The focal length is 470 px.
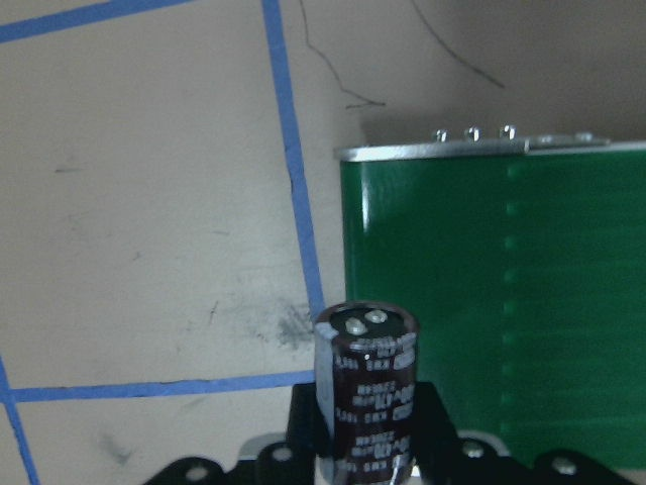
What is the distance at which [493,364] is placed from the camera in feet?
0.70

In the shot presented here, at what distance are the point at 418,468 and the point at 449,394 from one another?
74 mm

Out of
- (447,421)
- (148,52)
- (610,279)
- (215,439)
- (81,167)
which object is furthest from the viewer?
(215,439)

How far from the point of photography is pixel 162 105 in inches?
10.42

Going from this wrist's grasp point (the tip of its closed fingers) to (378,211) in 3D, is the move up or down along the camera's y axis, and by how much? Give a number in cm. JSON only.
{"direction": "up", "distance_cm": 7.2}

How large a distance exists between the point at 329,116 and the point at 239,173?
6.0cm

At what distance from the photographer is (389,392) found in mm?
132

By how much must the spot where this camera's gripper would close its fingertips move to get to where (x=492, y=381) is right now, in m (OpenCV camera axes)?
(0.064, 0.006, 0.055)

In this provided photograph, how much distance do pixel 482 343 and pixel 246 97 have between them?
0.18 metres

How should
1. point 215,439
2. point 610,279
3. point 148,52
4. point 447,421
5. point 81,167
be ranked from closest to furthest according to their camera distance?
point 447,421, point 610,279, point 148,52, point 81,167, point 215,439

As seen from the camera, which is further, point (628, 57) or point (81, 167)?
point (81, 167)

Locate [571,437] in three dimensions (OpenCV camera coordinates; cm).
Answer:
(11.4, 9.1, 21.6)

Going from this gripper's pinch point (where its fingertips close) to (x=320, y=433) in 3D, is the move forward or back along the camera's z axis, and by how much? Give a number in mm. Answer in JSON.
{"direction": "back", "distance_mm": 21}

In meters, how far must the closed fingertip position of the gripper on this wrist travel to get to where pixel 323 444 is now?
0.03

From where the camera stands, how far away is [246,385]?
297mm

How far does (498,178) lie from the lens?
199 millimetres

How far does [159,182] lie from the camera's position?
27.5 cm

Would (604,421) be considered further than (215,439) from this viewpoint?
No

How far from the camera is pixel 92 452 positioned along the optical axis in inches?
12.79

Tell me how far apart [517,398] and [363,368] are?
4.81 inches

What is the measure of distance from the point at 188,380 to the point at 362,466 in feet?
0.65

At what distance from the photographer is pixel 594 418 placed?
214 mm

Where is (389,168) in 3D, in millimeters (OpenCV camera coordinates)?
(27, -32, 202)

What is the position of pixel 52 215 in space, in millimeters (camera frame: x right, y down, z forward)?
(-170, -16, 289)

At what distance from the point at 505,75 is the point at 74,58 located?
237 millimetres

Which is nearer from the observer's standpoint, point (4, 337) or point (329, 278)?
point (329, 278)

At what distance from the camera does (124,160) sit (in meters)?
0.28
